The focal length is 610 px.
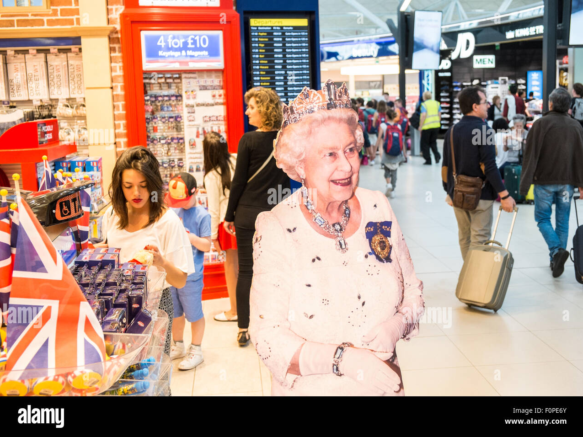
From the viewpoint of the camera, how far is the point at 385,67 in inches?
1057

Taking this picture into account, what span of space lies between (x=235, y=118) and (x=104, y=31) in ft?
4.32

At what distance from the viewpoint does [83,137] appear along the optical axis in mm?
5373

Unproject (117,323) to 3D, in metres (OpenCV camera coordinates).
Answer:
(-0.49, 0.30, 1.71)

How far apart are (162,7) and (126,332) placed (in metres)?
4.09

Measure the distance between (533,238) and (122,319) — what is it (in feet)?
21.7

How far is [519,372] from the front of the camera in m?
3.87

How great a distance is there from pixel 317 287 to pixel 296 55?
4.15 m

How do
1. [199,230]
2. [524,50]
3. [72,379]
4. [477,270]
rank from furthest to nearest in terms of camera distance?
1. [524,50]
2. [477,270]
3. [199,230]
4. [72,379]

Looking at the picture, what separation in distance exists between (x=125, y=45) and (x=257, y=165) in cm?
203

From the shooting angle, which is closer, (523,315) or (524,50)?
(523,315)

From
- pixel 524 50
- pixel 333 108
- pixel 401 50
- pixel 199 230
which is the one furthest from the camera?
pixel 524 50

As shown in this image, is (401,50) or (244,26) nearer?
(244,26)

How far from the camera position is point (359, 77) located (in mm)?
29293

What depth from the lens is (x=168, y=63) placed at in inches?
209

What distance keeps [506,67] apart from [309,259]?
21298 mm

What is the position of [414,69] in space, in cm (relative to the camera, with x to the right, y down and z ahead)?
(276, -335, 1367)

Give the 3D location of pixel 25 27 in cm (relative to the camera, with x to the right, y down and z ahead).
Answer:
(-222, -159, 508)

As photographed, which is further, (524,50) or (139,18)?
(524,50)

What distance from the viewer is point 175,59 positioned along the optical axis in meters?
5.33

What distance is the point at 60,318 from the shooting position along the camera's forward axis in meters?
1.53

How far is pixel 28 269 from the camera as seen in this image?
152cm

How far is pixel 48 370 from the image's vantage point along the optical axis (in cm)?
150
